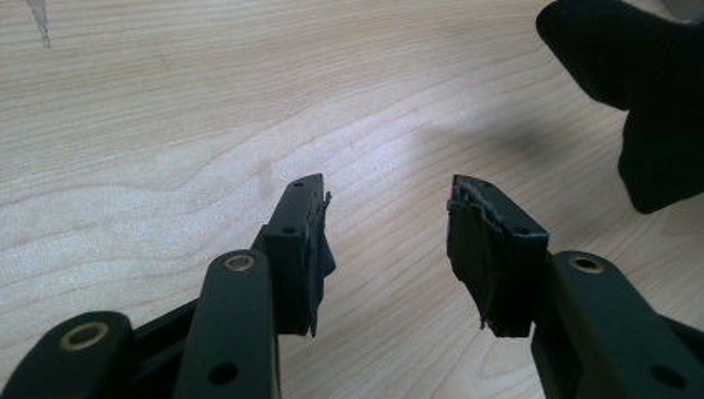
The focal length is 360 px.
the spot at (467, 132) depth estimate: 0.18 metres
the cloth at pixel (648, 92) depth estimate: 0.12 metres
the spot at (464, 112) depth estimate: 0.18 metres
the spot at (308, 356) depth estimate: 0.13 metres
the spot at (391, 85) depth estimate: 0.17 metres
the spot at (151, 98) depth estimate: 0.14 metres
